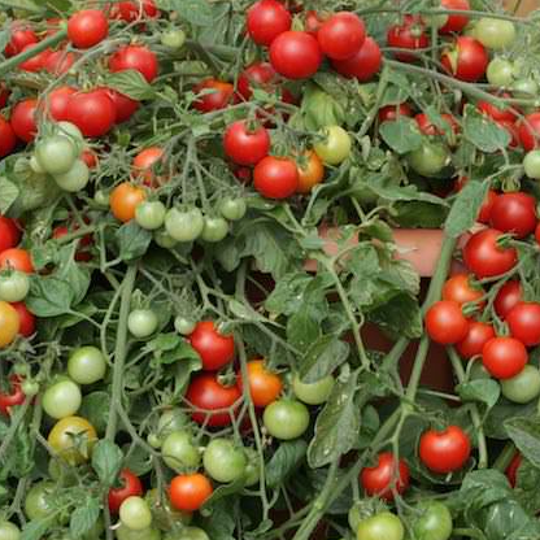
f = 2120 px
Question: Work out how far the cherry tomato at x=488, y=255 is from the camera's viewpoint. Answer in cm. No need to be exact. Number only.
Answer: 110

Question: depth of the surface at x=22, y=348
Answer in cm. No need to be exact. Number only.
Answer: 109

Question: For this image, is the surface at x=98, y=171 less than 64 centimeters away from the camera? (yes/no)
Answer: no

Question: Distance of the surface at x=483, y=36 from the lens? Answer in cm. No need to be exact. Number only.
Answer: 120

